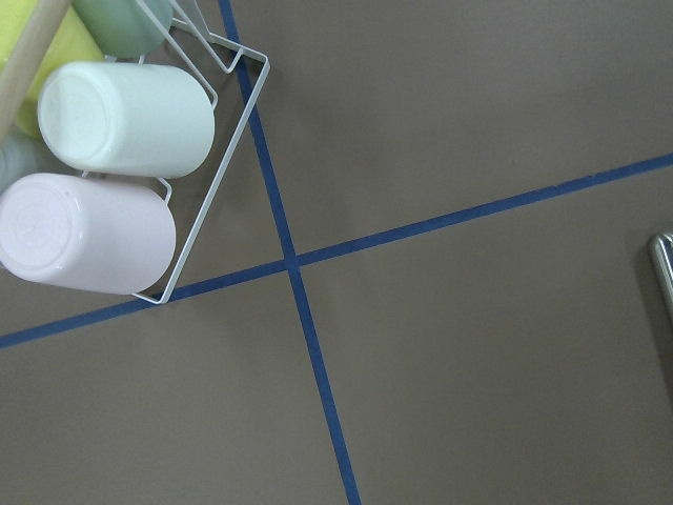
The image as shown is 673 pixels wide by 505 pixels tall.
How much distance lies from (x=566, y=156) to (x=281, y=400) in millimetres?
318

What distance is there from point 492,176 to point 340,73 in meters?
0.160

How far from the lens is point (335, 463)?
1.312 ft

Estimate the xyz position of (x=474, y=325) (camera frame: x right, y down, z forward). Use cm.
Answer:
(11.5, 5.9, 40.9)

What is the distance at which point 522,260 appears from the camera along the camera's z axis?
16.25 inches

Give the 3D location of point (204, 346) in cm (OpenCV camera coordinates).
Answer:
(-11.1, 7.6, 40.9)

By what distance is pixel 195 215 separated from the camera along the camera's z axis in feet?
1.367

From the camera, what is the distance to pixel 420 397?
404 millimetres

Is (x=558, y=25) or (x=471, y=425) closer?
(x=471, y=425)

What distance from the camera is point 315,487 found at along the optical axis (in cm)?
39.8

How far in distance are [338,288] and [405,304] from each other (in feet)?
0.190

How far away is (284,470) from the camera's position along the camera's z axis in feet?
1.312

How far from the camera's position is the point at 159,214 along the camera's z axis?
1.041 ft

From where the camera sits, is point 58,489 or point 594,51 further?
point 594,51

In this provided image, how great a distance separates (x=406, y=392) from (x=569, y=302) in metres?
0.156

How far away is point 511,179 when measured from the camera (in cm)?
41.9

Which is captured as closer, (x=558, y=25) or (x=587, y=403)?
(x=587, y=403)

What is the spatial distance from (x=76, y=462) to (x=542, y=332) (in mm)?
400

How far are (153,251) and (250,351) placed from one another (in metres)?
0.137

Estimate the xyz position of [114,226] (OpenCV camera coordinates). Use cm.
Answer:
(-12.6, -1.6, 27.6)

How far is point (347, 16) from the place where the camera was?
1.416ft
